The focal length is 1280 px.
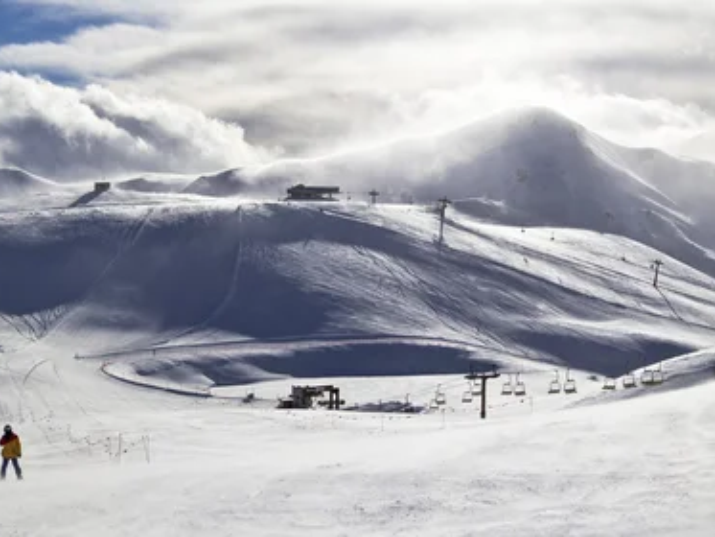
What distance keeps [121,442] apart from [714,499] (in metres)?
27.1

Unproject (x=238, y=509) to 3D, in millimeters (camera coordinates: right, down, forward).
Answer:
(-2601, 5270, 28052)

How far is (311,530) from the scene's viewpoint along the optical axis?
26.5 meters

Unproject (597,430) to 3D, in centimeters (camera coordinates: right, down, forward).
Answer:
(654, 442, 3468)

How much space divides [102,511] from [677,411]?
16867 millimetres

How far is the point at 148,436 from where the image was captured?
49.0 meters

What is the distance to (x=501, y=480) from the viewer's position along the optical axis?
29341mm

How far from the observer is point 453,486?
2914 cm

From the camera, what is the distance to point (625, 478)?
1124 inches

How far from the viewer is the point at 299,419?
5506 cm

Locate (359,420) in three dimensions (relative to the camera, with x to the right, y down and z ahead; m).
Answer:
(0.09, 6.72, 56.33)

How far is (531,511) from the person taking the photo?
26.6m

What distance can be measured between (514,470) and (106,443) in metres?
21.9

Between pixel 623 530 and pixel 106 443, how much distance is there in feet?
89.9

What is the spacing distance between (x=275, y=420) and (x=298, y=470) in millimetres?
22954

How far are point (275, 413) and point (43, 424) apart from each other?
10378 millimetres

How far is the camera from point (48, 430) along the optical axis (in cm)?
5448
